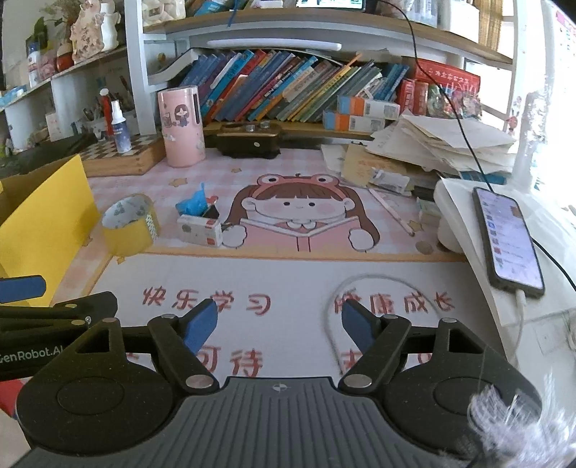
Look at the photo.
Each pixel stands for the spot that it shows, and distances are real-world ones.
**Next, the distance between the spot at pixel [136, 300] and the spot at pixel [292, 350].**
168 millimeters.

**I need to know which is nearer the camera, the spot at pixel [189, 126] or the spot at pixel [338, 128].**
The spot at pixel [189, 126].

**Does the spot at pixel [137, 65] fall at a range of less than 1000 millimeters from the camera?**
Yes.

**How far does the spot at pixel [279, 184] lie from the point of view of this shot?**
442 millimeters.

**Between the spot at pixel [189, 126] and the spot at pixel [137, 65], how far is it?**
254 millimeters.

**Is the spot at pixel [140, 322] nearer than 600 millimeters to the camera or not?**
Yes.

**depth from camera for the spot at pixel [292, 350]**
213 millimeters.

